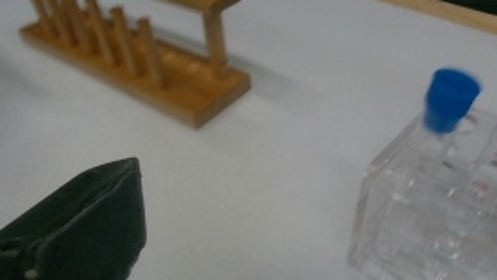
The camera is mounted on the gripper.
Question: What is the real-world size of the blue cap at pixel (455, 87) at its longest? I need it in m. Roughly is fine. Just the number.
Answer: 0.02

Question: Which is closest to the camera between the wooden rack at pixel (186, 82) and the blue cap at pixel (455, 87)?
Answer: blue cap

